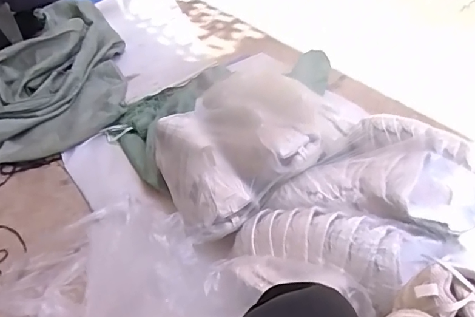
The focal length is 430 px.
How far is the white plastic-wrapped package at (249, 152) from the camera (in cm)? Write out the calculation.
Edge pixels: (169, 193), (314, 99)
Real span ≈ 39.8 cm
Span in pixels = √((314 − 169)² + (193 − 99)²) = 173 px
Distance = focal length × real span / span in pixels = 430 × 39.8 / 173 = 98.9 cm
